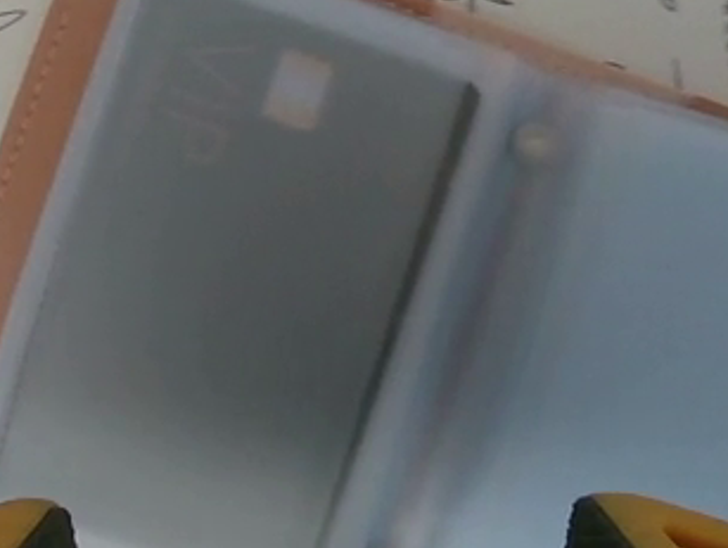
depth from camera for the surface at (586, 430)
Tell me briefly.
Maybe 15.3cm.

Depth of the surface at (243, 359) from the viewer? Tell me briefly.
Close to 14.8cm.

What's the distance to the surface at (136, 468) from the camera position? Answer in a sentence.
It's roughly 15.0cm from the lens.

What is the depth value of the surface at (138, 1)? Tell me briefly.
Roughly 13.9cm from the viewpoint.

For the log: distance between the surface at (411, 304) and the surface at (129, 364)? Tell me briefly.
Close to 4.5cm.

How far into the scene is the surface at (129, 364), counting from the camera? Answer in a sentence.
I'd say 14.7cm.

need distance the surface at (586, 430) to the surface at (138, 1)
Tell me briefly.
Looks like 9.8cm.

